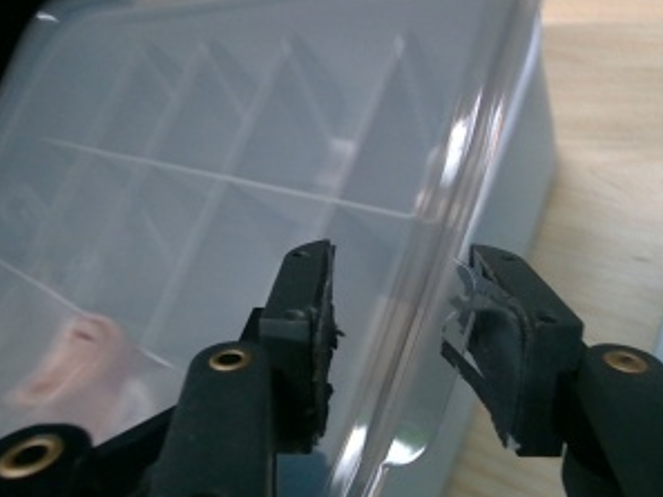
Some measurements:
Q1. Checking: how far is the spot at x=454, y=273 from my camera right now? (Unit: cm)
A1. 10.0 centimetres or so.

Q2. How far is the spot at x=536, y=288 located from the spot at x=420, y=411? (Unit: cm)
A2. About 5.7 centimetres, straight-line.

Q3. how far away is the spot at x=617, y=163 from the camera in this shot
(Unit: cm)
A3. Estimated at 18.6 centimetres.

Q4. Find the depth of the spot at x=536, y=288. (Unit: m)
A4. 0.080 metres.

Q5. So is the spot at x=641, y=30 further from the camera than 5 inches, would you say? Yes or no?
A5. yes

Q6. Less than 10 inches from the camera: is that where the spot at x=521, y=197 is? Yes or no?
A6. yes

